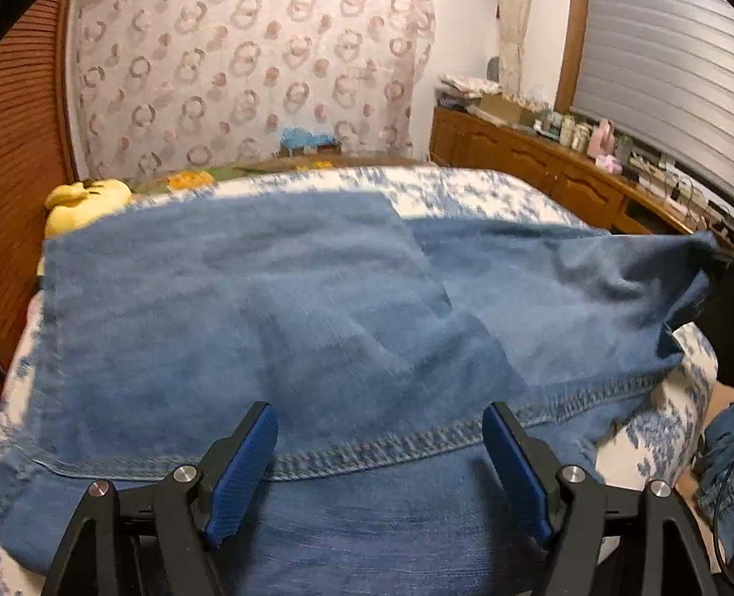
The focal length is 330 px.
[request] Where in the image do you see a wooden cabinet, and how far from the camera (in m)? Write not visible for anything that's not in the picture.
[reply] 538,163, 1.35 m
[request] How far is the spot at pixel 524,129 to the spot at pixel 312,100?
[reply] 1.22 m
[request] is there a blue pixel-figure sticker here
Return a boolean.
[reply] false
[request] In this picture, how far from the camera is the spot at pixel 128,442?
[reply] 0.10 m
